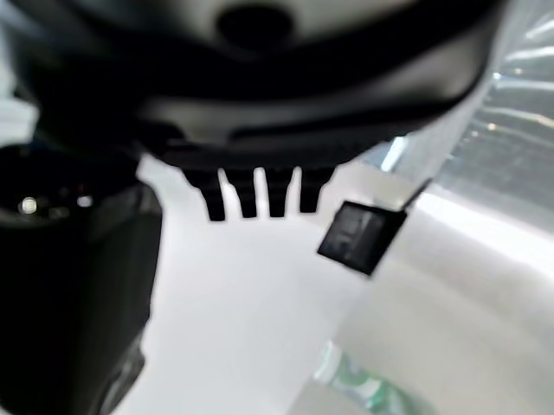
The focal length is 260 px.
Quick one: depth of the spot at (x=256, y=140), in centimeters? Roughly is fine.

About 6 cm

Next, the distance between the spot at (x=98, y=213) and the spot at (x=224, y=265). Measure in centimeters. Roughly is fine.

About 86 cm

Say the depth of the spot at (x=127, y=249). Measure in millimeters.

About 70 mm

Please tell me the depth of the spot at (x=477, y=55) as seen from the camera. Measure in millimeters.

About 49 mm

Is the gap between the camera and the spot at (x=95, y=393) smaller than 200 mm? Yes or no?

Yes

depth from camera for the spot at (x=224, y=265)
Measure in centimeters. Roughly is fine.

About 89 cm

